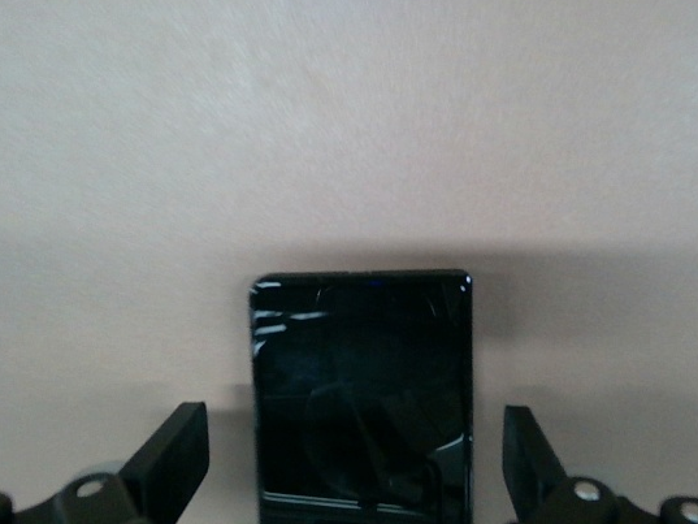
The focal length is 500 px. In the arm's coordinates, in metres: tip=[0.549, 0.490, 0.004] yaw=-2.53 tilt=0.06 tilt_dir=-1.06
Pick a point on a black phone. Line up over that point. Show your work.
Black phone: at (361, 401)
Spot straight below the gripper: (360, 417)
Gap right in the image ≈ 0.002 m
Gap up in the image ≈ 0.010 m
Image right, in the arm's axes = (cos(yaw), sin(yaw)) = (cos(-2.53), sin(-2.53)) = (-0.819, -0.574)
Image up, in the arm's axes = (-sin(yaw), cos(yaw)) = (0.574, -0.819)
Move = gap right × image right + gap up × image up = 0.002 × (-0.819, -0.574) + 0.010 × (0.574, -0.819) = (0.004, -0.009) m
Target = tip + move = (0.549, 0.490) + (0.004, -0.009) = (0.553, 0.481) m
Length of the move = √(0.004² + (-0.009)²) = 0.010 m
Lined up before moving (within 0.02 m)? 0.010 < 0.02, so yes
